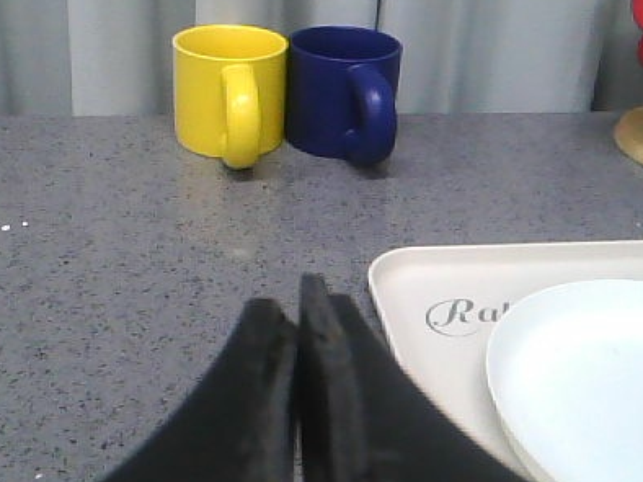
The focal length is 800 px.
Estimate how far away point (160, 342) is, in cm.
41.3
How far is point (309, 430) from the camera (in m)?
0.107
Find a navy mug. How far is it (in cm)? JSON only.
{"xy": [343, 69], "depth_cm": 57.9}
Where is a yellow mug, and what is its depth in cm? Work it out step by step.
Location: (230, 66)
Edge pixels: (175, 96), (284, 96)
Span in pixels = 284 − 175 = 109 px
Actual span ≈ 8.4 cm
Distance = focal length × actual span / span in pixels = 800 × 8.4 / 109 = 61.7 cm
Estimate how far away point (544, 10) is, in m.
0.680
